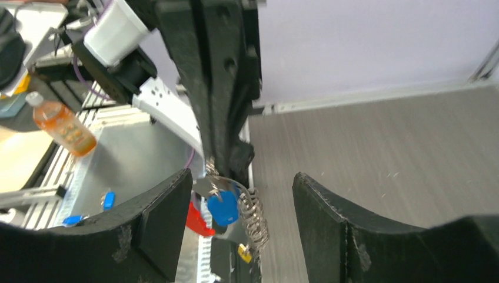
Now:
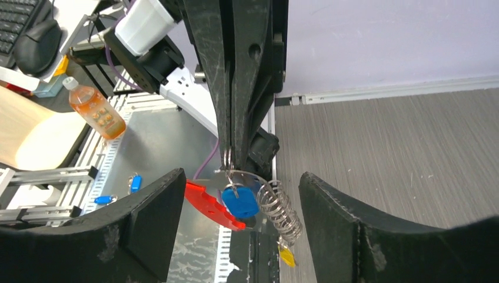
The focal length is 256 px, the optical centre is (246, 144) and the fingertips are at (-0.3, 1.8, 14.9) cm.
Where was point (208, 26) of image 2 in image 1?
[184, 44]
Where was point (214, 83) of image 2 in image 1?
[194, 96]
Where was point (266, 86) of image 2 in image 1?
[243, 95]
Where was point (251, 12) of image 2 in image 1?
[223, 30]
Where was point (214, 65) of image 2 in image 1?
[193, 79]
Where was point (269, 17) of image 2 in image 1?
[241, 33]
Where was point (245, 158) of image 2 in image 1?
[227, 164]
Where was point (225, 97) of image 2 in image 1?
[205, 109]
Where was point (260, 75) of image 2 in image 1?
[237, 86]
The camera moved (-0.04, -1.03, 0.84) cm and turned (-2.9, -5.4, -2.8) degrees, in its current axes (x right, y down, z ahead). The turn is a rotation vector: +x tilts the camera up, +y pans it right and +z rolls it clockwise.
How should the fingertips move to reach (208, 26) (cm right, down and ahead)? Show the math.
Same point in image 1: (184, 44)
Lens distortion: small
With the camera's turn undone = (184, 44) rotated by (2.9, 5.4, 2.8) degrees = (213, 28)
Parallax in x = 213 - 208 = 5 px, too small to triangulate
Estimated depth ~ 15.4 cm
Right of the camera = (x - centre x) * depth / focal length = (208 - 246) * 15.4 / 256 = -2.3 cm
Down from the camera = (y - centre y) * depth / focal length = (26 - 144) * 15.4 / 256 = -7.1 cm
From the fingertips = (right, down, depth) - fingertips = (-2.3, -7.1, 15.4) - (-0.3, 1.8, 14.9) = (-2.0, -8.9, 0.5) cm
Between the fingers? no
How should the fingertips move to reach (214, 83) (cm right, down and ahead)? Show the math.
Same point in image 1: (194, 96)
Lens distortion: small
With the camera's turn undone = (194, 96) rotated by (2.9, 5.4, 2.8) degrees = (221, 81)
Parallax in x = 221 - 214 = 7 px, too small to triangulate
Estimated depth ~ 16.7 cm
Right of the camera = (x - centre x) * depth / focal length = (214 - 246) * 16.7 / 256 = -2.1 cm
Down from the camera = (y - centre y) * depth / focal length = (83 - 144) * 16.7 / 256 = -4.0 cm
From the fingertips = (right, down, depth) - fingertips = (-2.1, -4.0, 16.7) - (-0.3, 1.8, 14.9) = (-1.8, -5.8, 1.8) cm
Between the fingers? no
